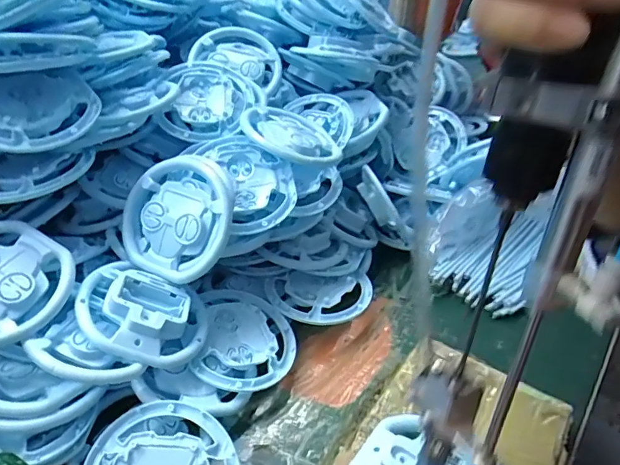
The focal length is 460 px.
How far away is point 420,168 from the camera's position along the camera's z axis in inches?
23.74

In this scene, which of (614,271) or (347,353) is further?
(347,353)

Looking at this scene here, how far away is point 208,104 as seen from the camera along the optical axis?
0.474 metres

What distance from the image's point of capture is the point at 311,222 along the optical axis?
17.21 inches

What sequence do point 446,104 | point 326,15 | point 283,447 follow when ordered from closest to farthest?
point 283,447 < point 326,15 < point 446,104

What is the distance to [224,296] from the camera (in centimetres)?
43.3

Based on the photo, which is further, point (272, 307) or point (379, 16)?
point (379, 16)

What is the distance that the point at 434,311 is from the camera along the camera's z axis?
48.2cm

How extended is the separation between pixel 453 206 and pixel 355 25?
0.241m

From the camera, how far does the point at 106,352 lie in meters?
0.320

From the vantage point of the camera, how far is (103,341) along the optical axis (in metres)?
0.321

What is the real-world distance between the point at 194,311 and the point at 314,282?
0.447ft

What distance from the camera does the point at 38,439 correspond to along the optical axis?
30.6 cm

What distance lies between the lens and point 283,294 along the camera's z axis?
1.522 ft

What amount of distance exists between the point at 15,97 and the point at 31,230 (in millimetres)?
110

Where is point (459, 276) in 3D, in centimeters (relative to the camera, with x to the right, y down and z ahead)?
(15.5, 4.6, 49.9)

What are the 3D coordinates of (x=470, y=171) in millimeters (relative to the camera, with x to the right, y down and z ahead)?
(186, -71, 557)

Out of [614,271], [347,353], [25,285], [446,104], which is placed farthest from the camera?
[446,104]

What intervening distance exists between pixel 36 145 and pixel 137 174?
124 millimetres

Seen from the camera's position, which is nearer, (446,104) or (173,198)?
(173,198)

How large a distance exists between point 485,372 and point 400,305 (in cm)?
11.8

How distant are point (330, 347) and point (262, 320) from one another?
73mm

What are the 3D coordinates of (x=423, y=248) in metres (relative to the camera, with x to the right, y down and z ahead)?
(0.128, 0.019, 0.537)
